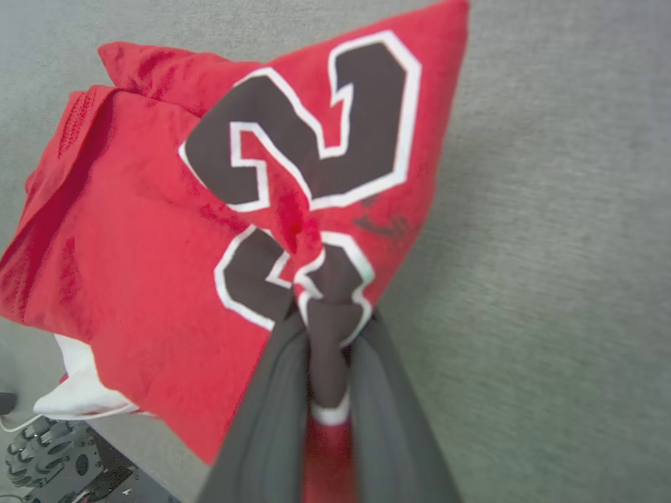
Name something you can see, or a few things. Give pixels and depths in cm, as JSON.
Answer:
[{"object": "garment", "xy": [146, 265], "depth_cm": 12.7}]

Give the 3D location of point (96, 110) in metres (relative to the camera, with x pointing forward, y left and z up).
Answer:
(0.158, 0.116, 0.068)

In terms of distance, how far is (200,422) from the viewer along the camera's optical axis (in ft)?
0.36

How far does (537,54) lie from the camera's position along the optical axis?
129 mm

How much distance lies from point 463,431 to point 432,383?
1.8cm

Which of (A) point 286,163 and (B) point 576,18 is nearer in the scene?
(A) point 286,163

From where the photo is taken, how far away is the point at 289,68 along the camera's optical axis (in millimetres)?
89

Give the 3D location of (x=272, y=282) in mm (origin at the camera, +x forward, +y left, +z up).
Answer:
(98, 18, -9)

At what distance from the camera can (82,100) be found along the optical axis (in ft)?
0.54

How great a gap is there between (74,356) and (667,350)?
0.23m

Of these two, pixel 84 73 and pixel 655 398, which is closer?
pixel 655 398

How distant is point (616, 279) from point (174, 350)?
0.14 metres

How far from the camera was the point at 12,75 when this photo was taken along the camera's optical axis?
0.29 meters

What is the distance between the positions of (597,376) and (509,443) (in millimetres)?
34

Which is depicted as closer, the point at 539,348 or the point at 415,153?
the point at 415,153

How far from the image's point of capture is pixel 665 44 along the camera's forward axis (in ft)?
0.38

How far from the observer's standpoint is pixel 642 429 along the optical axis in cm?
9.8

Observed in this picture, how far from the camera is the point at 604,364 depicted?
103 mm
